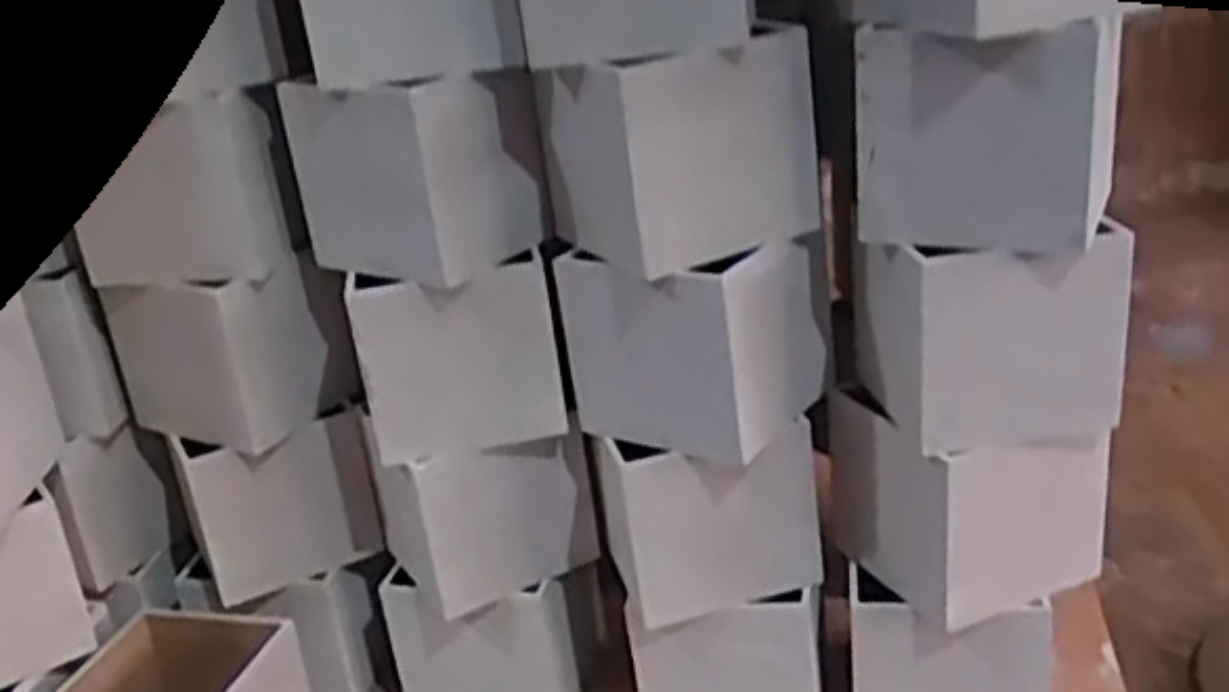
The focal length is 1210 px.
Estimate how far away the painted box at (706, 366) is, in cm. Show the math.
Edges: (567, 352), (825, 352)
Real size: about 14.7 cm
Size in pixels = 825 - 567 = 258 px
Distance = focal length * real size / size in pixels = 1210 * 14.7 / 258 = 68.9 cm
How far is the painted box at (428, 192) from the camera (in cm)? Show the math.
Edges: (296, 178), (545, 178)
Real size: about 14.5 cm
Size in pixels = 545 - 296 = 249 px
Distance = focal length * real size / size in pixels = 1210 * 14.5 / 249 = 70.5 cm
